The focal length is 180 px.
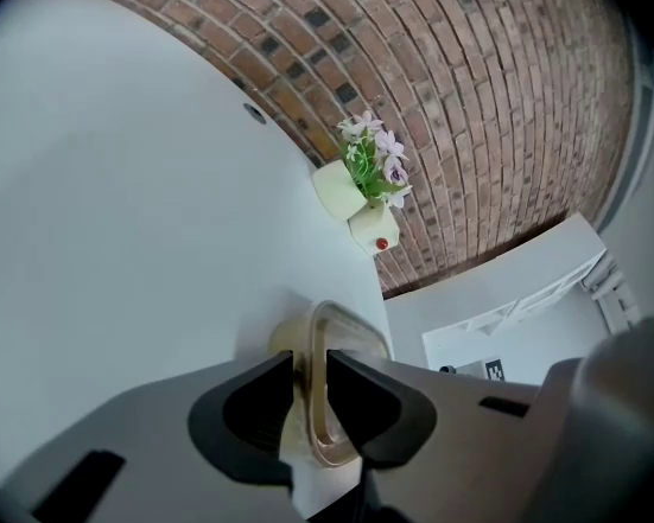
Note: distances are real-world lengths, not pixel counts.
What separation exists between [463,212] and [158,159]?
0.851 meters

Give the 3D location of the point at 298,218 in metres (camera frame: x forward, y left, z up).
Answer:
(0.255, 0.041, 0.063)

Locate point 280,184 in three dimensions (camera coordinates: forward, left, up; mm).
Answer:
(251, 68, 117)

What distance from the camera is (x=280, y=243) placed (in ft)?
0.656

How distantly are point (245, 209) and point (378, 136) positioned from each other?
27.9cm

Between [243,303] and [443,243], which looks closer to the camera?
[243,303]

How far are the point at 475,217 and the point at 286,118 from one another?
0.777 meters

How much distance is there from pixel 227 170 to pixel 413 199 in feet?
1.889

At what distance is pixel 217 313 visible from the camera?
0.110 metres

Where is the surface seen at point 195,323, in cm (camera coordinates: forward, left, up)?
(9.4, 8.4, -4.0)

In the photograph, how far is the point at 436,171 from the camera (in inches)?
18.93

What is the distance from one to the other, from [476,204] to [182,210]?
2.800ft

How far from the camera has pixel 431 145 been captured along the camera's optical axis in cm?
41.9

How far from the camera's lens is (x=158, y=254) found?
0.294 ft

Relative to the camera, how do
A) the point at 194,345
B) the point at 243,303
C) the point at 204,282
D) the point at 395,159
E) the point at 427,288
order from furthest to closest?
the point at 427,288 → the point at 395,159 → the point at 243,303 → the point at 204,282 → the point at 194,345

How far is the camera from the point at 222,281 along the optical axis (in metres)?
0.122

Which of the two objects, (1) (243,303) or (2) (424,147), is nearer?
(1) (243,303)

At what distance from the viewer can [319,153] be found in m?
0.435

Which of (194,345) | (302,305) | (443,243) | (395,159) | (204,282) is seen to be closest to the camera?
(194,345)

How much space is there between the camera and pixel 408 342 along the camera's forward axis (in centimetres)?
82.3

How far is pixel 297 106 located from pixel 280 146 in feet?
0.465

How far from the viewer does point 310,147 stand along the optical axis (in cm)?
42.1

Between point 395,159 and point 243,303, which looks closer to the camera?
point 243,303
